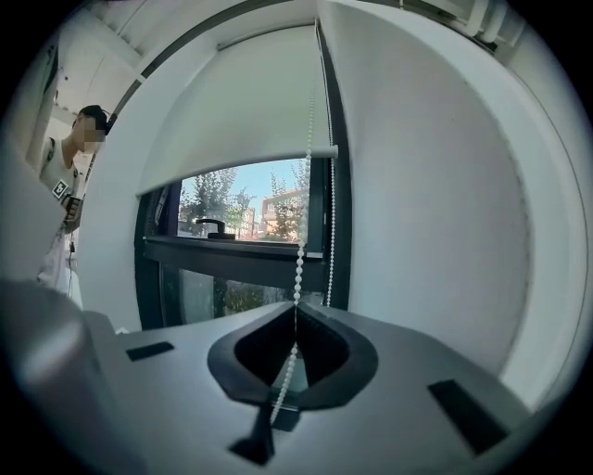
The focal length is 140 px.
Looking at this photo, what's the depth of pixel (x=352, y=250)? 22.7cm.
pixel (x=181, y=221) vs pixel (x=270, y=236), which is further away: Pixel (x=181, y=221).
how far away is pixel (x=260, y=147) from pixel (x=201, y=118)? 30.5cm.
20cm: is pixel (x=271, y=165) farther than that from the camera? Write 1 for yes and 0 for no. 1
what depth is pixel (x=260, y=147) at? 26.5cm.
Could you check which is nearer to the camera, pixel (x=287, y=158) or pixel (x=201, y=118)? Pixel (x=287, y=158).
